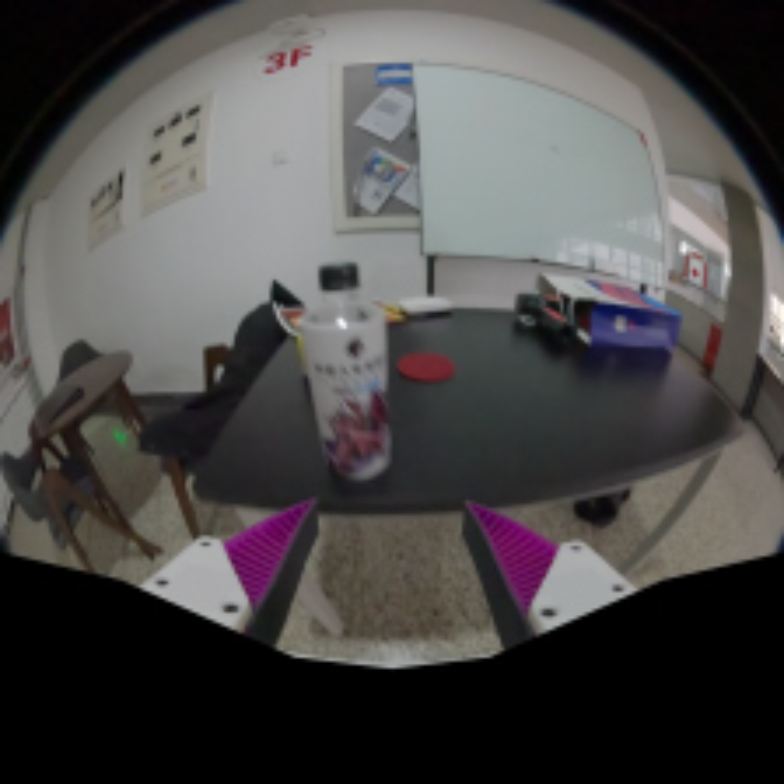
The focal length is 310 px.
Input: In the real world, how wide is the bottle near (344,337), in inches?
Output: 2.4
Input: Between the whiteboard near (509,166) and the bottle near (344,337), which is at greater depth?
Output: whiteboard
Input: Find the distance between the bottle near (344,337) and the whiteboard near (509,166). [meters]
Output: 1.082
